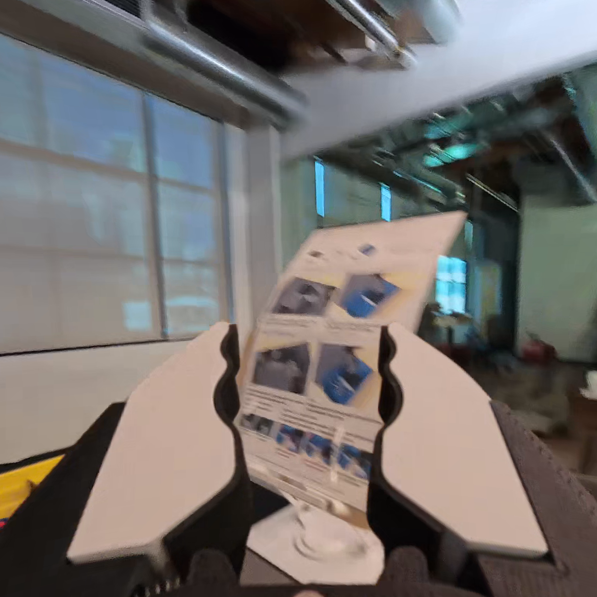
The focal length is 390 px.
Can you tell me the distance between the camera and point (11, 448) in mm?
2522

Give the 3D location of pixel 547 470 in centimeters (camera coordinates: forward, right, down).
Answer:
(6.9, 4.8, 3.4)

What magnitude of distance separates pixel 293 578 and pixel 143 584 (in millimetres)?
548

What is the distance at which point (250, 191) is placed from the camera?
401.1cm

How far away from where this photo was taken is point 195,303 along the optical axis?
366.9cm

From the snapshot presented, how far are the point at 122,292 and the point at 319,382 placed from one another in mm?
3045

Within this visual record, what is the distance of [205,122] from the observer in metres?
3.85

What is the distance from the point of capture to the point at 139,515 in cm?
6.3

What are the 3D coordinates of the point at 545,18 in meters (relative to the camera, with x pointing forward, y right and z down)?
(2.387, 1.416, -1.559)

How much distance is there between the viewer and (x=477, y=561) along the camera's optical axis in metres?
0.05

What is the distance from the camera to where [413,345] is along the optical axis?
0.11 meters

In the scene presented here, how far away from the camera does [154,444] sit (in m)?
0.08

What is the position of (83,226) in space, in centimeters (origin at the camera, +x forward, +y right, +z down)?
(304.7, -159.8, -49.3)

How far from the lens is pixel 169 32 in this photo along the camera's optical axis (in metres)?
2.72

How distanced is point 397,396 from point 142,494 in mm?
59

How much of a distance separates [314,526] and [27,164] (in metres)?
3.16
